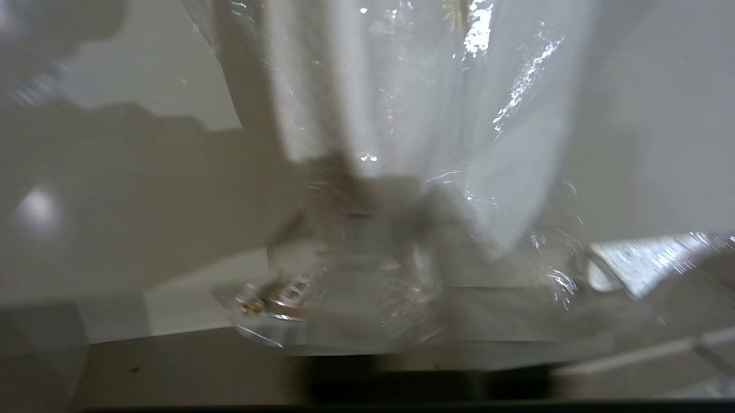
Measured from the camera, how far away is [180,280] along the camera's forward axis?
1.324 ft

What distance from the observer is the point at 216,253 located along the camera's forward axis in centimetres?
39.5

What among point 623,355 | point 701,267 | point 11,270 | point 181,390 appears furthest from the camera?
point 701,267

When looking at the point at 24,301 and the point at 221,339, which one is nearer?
the point at 24,301

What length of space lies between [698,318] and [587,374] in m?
0.278

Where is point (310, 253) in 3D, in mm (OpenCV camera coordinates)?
(-63, 43, 398)

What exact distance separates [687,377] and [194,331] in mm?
665

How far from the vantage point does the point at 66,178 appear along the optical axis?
0.303 m

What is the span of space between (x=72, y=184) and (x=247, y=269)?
176 mm

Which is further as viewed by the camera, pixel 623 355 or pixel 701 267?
pixel 701 267

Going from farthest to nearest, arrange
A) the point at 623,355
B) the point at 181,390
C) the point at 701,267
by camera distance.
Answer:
the point at 701,267 → the point at 623,355 → the point at 181,390

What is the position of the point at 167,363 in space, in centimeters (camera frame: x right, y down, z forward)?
(-22.4, 16.8, 41.1)

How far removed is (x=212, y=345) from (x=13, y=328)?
0.190 meters

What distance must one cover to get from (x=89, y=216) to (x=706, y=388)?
0.769 meters

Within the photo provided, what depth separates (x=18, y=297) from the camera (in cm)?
29.1

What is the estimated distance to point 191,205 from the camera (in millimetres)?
353

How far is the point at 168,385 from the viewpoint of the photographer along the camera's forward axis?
15.42 inches

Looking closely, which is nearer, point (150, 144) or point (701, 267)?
point (150, 144)

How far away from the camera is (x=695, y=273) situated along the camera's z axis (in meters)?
0.719

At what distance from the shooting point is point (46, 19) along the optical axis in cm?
24.6

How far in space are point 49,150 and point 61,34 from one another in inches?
3.67

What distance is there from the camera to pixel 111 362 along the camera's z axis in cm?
40.0

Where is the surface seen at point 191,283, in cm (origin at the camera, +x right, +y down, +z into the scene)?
(-19.6, 7.8, 40.9)
